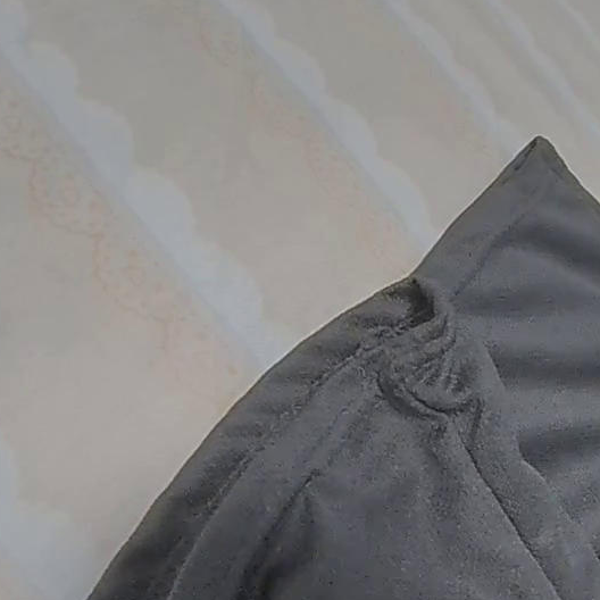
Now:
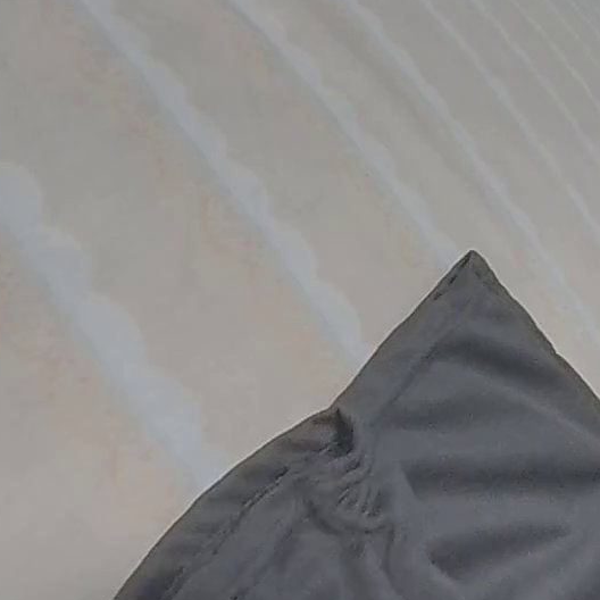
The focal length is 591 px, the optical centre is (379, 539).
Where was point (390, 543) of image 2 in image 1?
[475, 424]
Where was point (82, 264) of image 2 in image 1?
[126, 137]
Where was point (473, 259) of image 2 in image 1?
[540, 144]
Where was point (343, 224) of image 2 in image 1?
[402, 104]
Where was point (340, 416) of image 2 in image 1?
[417, 286]
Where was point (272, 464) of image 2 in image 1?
[341, 340]
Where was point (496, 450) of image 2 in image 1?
[573, 340]
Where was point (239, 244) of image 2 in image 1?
[293, 120]
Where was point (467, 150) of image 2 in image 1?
[523, 41]
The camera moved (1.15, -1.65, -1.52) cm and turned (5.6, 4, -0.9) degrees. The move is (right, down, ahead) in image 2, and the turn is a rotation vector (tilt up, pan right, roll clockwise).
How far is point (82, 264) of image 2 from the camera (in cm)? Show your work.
In image 1: (126, 137)
Lens distortion: too large to triangulate
Depth ≈ 15.8 cm
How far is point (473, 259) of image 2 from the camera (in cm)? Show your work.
In image 1: (540, 144)
Lens distortion: too large to triangulate
Depth ≈ 25.1 cm
